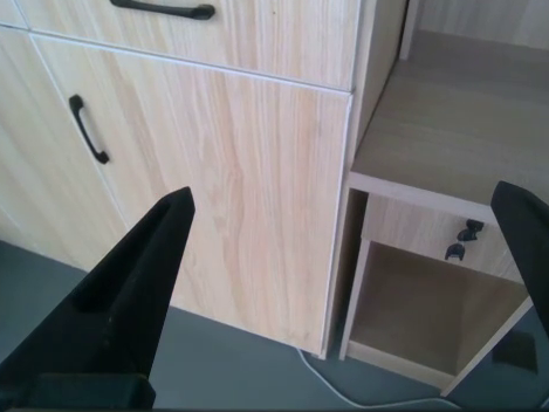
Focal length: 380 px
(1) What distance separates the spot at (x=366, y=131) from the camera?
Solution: about 21.2 in
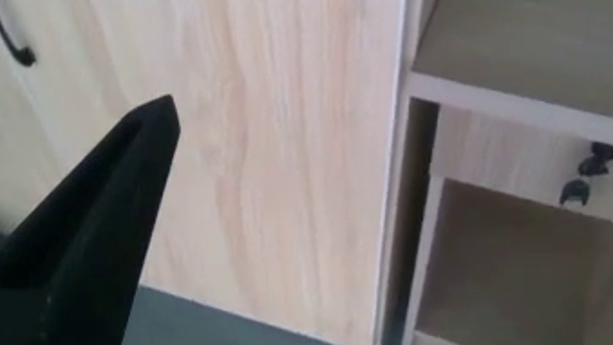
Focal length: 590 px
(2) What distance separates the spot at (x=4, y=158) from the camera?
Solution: about 36.8 in
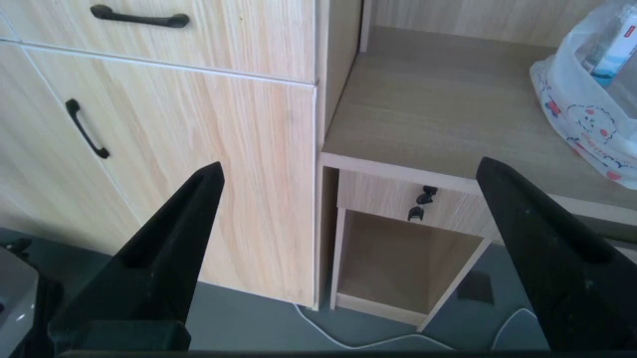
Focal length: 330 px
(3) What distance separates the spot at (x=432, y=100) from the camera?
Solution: about 22.2 in
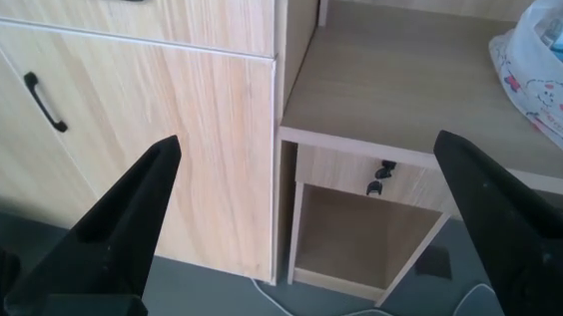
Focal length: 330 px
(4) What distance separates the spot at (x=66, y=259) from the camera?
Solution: about 2.9 in
